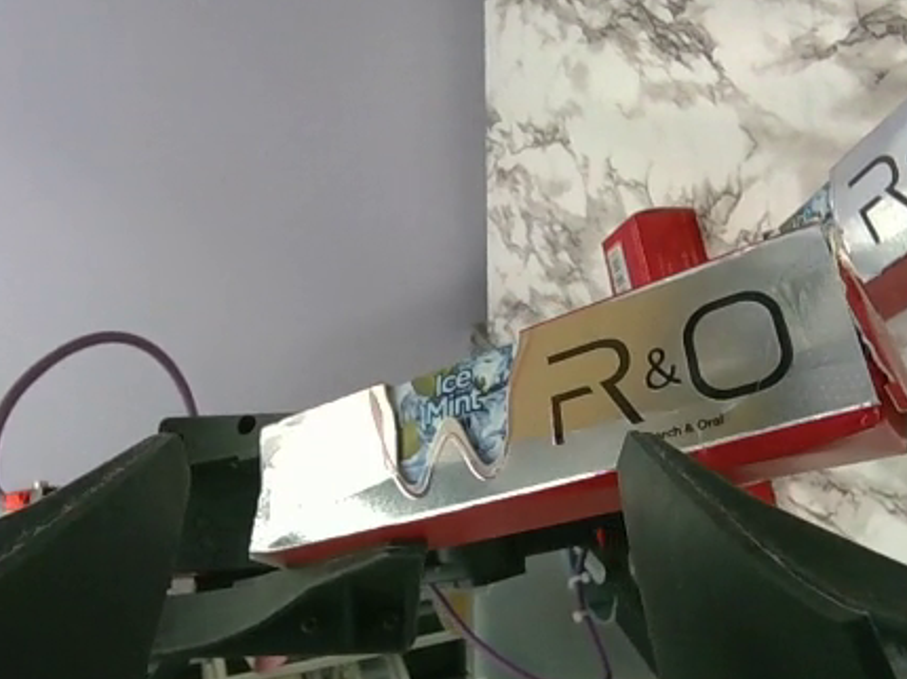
What distance is the askew box at (754,357) from the robot's fingertips in centimetres? Reply in plain English.
=> approx 8.6 cm
